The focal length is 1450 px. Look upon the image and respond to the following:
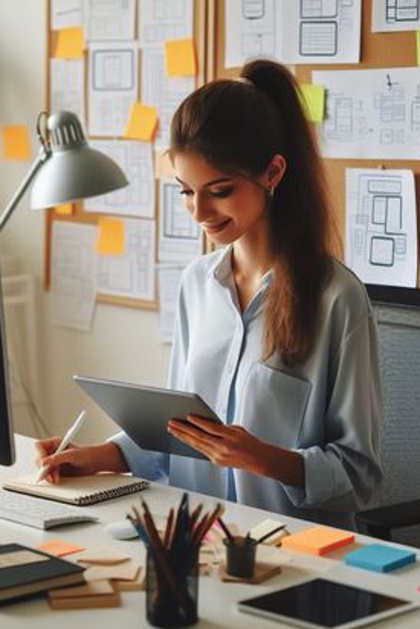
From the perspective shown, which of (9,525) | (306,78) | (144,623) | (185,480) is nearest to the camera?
(144,623)

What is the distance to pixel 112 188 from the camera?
8.42ft

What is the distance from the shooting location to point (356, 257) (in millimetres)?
3225

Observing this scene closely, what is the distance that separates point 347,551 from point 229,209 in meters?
0.58

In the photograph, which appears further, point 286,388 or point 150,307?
point 150,307

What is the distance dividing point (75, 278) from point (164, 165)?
49 centimetres

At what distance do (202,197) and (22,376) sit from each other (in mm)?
2076

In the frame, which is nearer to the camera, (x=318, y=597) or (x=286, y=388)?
(x=318, y=597)

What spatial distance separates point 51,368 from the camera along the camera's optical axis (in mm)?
4119

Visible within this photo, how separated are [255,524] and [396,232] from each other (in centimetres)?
129

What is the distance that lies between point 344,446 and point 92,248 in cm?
185

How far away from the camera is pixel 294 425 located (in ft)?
7.36

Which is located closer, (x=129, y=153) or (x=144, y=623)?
(x=144, y=623)

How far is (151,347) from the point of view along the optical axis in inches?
150

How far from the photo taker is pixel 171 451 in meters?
2.09

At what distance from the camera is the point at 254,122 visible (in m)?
2.23

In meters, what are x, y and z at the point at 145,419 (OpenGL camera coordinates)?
(-0.09, -0.15, -2.03)

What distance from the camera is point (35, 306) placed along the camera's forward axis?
13.5 feet

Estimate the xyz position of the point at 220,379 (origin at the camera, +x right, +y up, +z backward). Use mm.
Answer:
(17, -105, -2348)

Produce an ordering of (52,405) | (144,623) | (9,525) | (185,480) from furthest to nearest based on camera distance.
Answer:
(52,405) → (185,480) → (9,525) → (144,623)

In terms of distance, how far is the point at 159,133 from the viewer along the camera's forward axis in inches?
146

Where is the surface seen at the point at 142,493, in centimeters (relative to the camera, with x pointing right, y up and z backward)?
(-10, -26, -215)

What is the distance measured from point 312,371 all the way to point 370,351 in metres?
0.09
